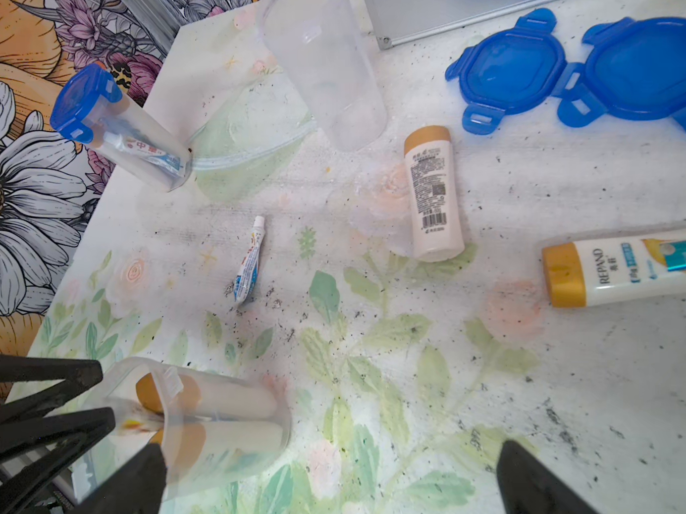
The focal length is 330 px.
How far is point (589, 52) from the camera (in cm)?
28.8
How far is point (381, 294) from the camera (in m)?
0.30
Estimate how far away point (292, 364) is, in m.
0.32
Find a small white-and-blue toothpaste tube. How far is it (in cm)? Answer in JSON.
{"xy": [246, 276], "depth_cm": 35.5}
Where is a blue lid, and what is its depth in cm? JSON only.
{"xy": [91, 84], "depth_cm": 36.7}
